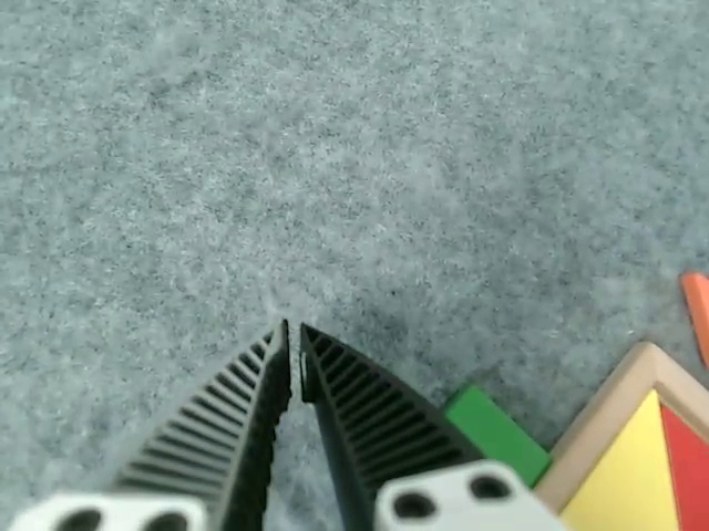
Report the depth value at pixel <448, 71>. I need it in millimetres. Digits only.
203
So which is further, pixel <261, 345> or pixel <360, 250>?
pixel <360, 250>
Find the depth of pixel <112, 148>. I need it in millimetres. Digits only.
183
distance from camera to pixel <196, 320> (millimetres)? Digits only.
172
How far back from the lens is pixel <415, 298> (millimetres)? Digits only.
180
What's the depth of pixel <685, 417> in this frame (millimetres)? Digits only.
171
